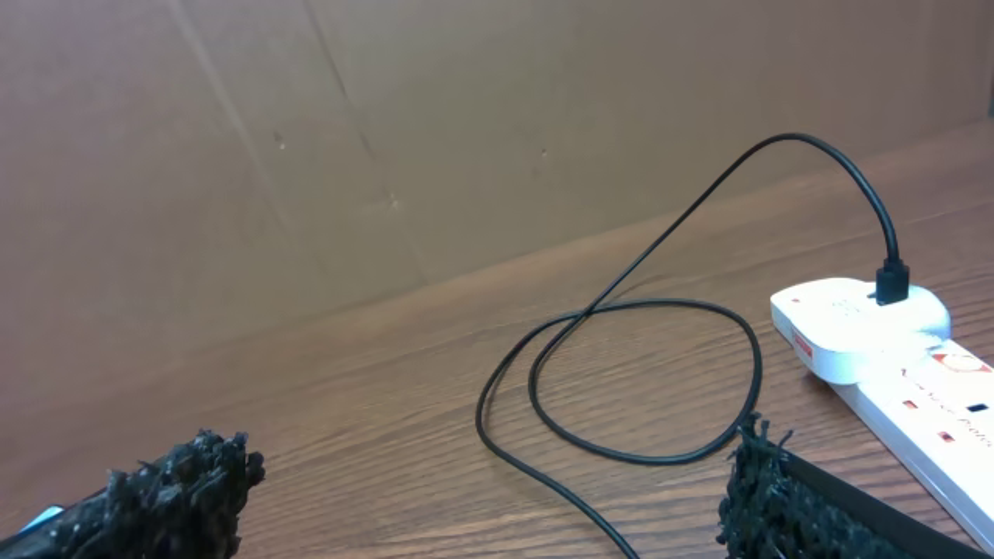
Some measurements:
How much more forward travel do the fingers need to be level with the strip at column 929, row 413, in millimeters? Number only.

128

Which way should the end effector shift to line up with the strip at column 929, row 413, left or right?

right

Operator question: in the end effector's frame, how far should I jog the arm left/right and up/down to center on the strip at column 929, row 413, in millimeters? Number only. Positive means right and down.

(217, 94)

